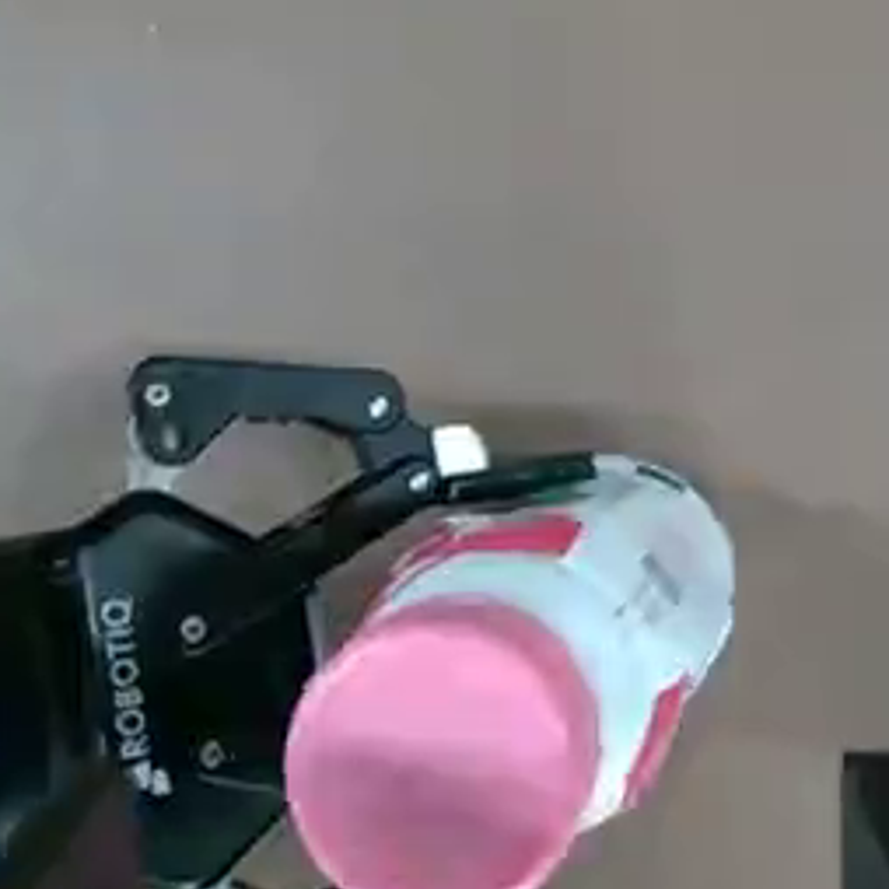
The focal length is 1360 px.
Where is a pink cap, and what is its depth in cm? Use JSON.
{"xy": [446, 733], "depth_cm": 17.5}
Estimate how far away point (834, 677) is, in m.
0.360
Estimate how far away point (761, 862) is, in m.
0.361
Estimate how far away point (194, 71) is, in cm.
39.2
